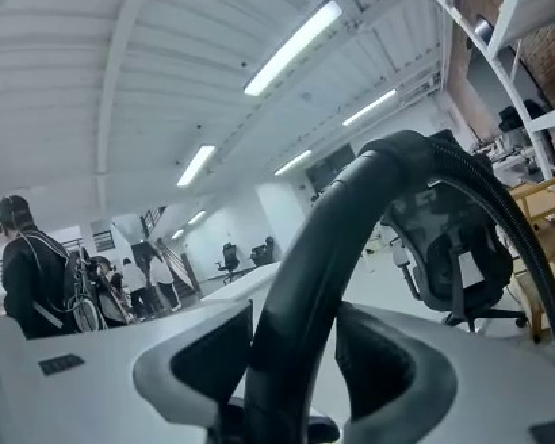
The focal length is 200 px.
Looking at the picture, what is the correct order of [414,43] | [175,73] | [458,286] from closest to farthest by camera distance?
[458,286], [175,73], [414,43]

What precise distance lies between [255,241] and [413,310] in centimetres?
393.6

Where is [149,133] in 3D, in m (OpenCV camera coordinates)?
(-1.684, -1.115, 2.300)

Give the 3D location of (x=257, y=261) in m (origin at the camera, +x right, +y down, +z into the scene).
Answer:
(-0.492, 0.997, 5.082)

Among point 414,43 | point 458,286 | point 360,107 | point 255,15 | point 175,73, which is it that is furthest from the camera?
point 360,107

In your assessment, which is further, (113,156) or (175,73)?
(113,156)

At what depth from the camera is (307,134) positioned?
440.4 centimetres

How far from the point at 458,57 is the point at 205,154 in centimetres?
417.5

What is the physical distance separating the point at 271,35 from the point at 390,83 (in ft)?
8.782

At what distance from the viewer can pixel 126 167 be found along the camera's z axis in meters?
2.709

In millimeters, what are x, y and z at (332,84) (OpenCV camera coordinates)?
(871, -2236, 2825)

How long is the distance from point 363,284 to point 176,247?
4.928 metres

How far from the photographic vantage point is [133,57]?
1240mm

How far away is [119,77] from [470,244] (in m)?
2.760

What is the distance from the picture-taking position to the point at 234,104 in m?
2.510

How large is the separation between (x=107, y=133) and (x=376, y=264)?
3877 mm

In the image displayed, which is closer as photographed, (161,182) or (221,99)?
(221,99)

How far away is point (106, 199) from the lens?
125.60 inches

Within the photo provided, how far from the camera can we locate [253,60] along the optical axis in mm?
1852

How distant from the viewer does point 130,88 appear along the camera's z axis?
153.4cm

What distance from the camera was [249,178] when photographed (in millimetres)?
5008

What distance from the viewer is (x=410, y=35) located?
1949 millimetres
